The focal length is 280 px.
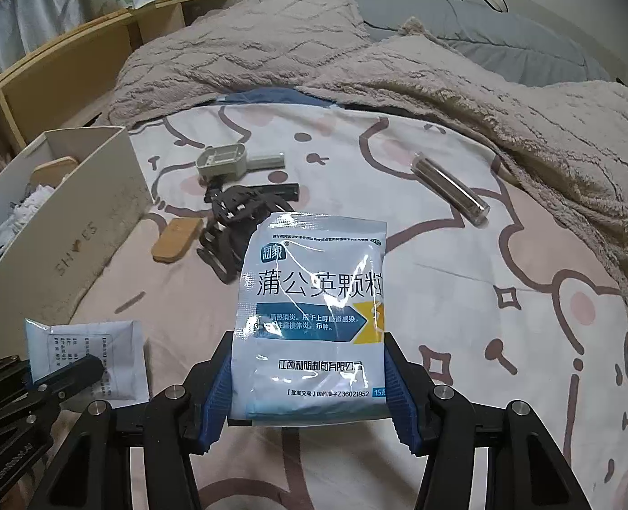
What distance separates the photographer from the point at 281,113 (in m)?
0.386

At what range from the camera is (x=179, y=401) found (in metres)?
0.068

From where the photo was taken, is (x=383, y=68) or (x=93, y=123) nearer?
(x=383, y=68)

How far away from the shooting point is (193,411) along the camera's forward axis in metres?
0.067

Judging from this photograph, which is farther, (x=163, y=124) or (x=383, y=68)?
(x=163, y=124)

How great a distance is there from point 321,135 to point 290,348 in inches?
12.57

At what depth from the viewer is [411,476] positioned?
4.96 inches

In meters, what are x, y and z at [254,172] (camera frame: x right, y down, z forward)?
(-0.072, -0.101, 0.324)

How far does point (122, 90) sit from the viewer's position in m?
0.415

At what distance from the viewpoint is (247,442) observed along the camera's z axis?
0.479 ft

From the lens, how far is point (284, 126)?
14.73 inches

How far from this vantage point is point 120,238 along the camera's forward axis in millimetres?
267

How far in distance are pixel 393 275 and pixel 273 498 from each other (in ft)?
0.619

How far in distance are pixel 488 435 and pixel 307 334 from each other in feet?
0.249

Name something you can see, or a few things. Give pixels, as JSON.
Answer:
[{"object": "fuzzy blanket", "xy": [532, 119]}, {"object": "clear tube", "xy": [450, 193]}]

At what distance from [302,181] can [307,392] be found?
24.7cm

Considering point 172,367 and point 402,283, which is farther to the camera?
point 402,283

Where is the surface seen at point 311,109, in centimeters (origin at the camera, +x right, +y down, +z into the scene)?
(-0.3, -21.8, 37.9)
